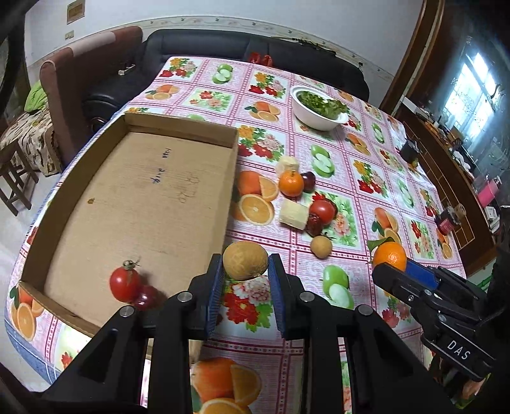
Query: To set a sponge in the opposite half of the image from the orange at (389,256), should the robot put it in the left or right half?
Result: left
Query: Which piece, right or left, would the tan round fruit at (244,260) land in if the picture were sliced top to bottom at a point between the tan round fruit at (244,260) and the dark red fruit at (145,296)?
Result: right
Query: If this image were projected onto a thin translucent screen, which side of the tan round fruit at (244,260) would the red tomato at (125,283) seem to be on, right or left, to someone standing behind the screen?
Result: right
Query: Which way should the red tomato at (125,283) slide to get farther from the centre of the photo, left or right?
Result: left
